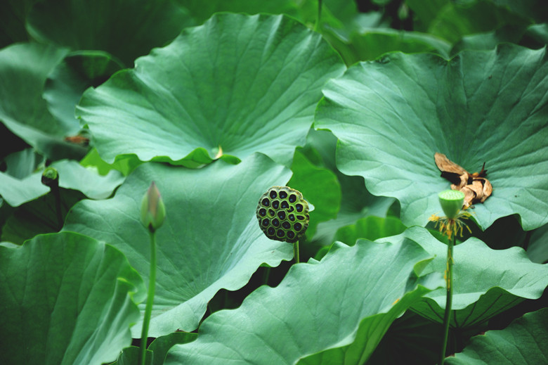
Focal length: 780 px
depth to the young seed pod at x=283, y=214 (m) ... 1.18
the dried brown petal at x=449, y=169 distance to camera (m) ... 1.42
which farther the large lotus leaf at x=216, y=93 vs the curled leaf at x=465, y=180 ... large lotus leaf
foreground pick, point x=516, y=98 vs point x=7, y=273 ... point x=7, y=273
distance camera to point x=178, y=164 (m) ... 1.50
